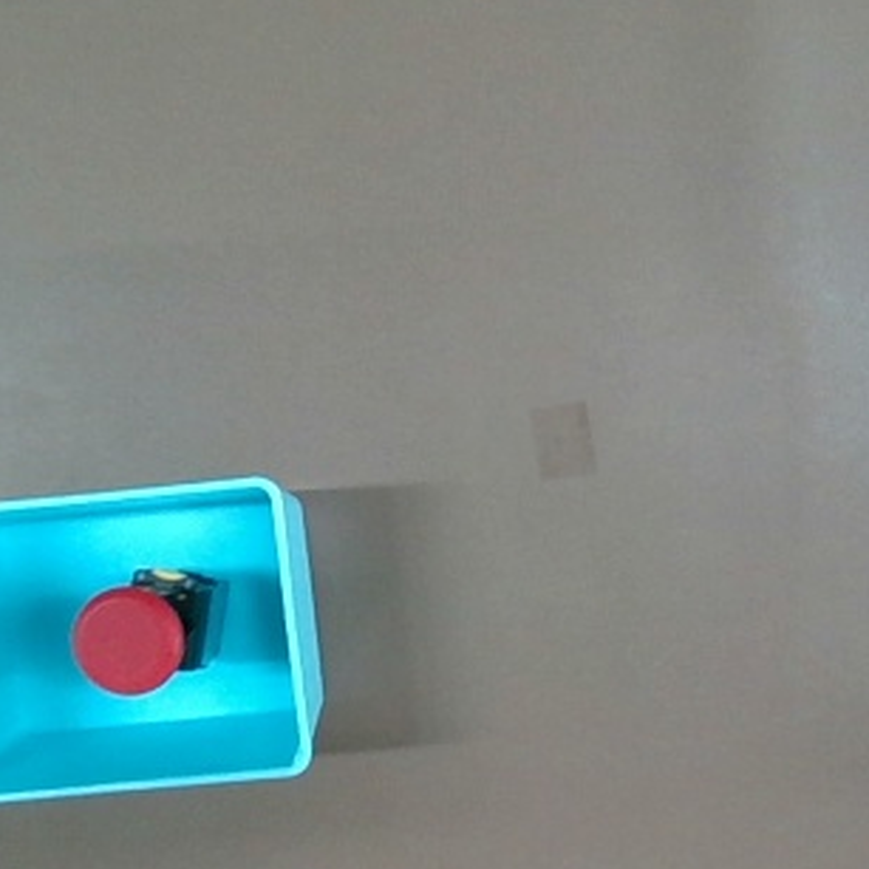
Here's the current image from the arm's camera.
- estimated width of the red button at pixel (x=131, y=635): 0.038 metres.
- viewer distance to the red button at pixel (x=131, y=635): 0.379 metres.
